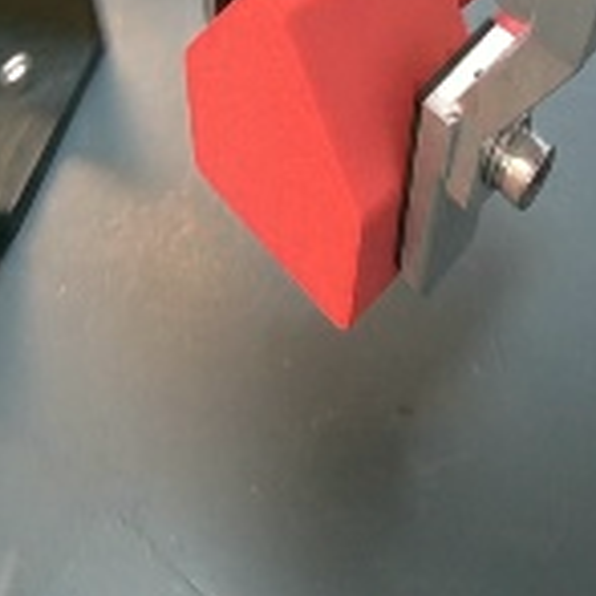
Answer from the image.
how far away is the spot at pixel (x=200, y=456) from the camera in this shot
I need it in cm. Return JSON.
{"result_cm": 18.7}

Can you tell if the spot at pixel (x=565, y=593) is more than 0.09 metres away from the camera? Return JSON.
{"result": true}

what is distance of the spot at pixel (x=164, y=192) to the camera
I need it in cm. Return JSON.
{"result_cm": 23.0}

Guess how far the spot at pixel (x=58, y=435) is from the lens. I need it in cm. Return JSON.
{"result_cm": 19.1}

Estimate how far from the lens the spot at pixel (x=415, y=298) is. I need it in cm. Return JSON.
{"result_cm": 20.8}

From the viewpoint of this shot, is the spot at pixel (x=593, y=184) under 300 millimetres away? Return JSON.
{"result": true}

